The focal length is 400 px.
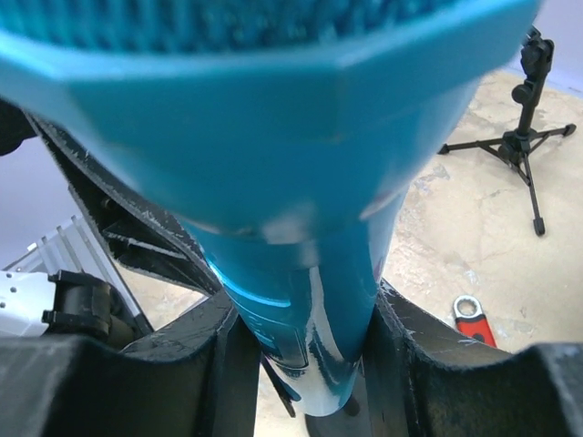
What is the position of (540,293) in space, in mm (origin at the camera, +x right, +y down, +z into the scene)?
(290, 88, 440)

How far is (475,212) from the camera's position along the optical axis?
524 millimetres

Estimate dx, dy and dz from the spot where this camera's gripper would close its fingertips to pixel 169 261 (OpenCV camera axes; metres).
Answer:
(-0.067, -0.007, 0.051)

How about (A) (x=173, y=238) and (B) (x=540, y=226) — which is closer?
(A) (x=173, y=238)

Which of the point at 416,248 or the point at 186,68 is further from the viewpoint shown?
the point at 416,248

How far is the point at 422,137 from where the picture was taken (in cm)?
4.8

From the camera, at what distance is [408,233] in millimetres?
534

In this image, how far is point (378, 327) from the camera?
8.5 centimetres

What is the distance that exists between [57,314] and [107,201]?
0.31 metres

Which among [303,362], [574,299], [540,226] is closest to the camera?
[303,362]

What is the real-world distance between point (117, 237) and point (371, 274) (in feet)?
0.50

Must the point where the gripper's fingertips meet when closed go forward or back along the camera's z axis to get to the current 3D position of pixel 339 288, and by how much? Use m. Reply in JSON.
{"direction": "back", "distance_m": 0.072}

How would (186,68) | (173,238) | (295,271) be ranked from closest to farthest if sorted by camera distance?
(186,68), (295,271), (173,238)

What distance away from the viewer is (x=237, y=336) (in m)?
0.08

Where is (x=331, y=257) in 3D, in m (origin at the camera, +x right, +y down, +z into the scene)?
(0.007, 0.006, 0.065)

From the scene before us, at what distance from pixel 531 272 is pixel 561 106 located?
303 mm

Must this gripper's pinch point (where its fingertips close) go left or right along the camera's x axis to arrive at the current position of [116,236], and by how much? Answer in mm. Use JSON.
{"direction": "left", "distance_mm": 91}

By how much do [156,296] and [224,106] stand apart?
59.6 cm

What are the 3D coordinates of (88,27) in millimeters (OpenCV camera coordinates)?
(-19, -18, 38)

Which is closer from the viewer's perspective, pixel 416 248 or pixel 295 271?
pixel 295 271

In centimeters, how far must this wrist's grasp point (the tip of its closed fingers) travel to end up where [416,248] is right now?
40.3

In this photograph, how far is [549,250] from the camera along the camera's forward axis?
18.28 inches

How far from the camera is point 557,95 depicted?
0.60 meters

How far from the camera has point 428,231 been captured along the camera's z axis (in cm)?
52.7

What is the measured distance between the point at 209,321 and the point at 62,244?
2.361ft

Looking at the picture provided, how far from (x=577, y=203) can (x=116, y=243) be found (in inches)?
21.39

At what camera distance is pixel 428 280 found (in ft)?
1.60
